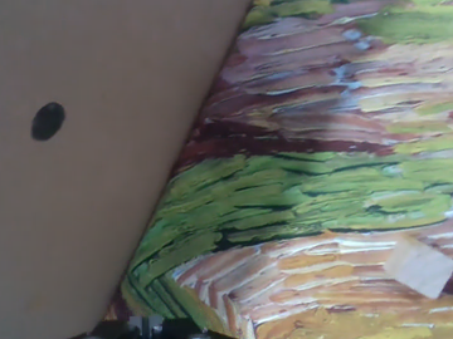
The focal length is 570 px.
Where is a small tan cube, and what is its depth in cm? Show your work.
Location: (419, 265)
Edges: (409, 287), (430, 247)
Span in pixels = √((430 − 409)² + (287 − 247)²) = 45 px
Actual span ≈ 3.0 cm
Distance from the camera = focal length × actual span / span in pixels = 570 × 3.0 / 45 = 38.0 cm
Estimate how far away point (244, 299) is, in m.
0.42
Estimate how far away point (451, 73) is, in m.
0.40
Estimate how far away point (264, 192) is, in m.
0.42
